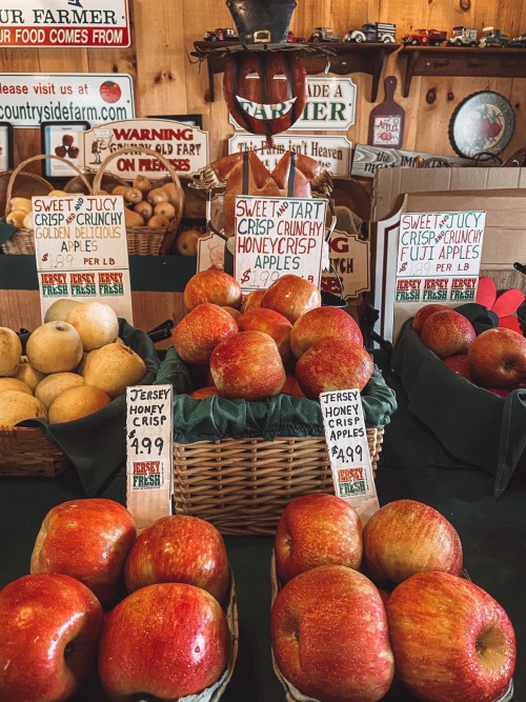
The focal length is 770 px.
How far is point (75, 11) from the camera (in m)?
2.660
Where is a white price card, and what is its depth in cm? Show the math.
Position in the image: (149, 453)
Endpoints: (148, 525), (149, 385)
Apparent size = √((149 - 148)² + (525 - 385)²) = 140 px
True size ≈ 16.4 cm
Distance from the camera = focal length × true size / apparent size = 770 × 16.4 / 140 = 90.2 cm
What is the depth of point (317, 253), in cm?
134.9
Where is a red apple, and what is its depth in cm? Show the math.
Position in the image: (86, 544)
Endpoints: (38, 533), (127, 554)
Apparent size = √((127 - 38)² + (554 - 533)²) = 91 px
True size ≈ 9.7 cm
Distance from the camera = focal length × true size / apparent size = 770 × 9.7 / 91 = 82.1 cm
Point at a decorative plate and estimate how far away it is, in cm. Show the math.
Position in the image: (482, 124)
Endpoints: (454, 149), (507, 100)
Apparent size = √((507 - 454)² + (149 - 100)²) = 72 px
True size ≈ 26.5 cm
Distance from the camera = focal length × true size / apparent size = 770 × 26.5 / 72 = 283.4 cm
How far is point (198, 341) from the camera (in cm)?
105.9
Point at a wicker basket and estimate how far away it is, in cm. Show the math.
Position in the image: (251, 478)
Endpoints: (174, 493), (378, 455)
Apparent size = √((378 - 174)² + (493 - 455)²) = 208 px
True size ≈ 26.4 cm
Distance from the camera = focal length × true size / apparent size = 770 × 26.4 / 208 = 97.7 cm
